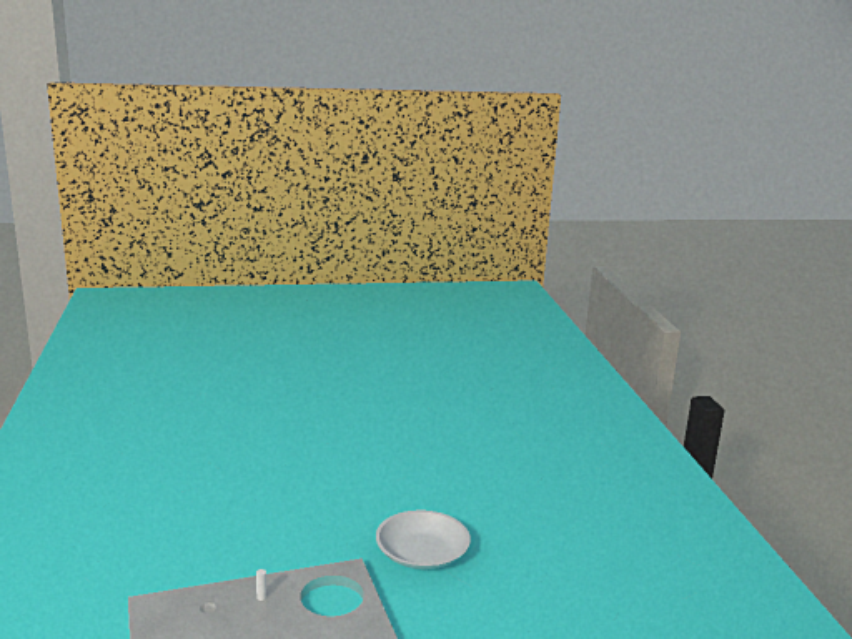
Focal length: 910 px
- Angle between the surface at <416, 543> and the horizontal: 0°
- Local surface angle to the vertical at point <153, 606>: 90°
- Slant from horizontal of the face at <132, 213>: 90°
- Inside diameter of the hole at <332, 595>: 4.9 cm
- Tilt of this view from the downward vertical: 69°
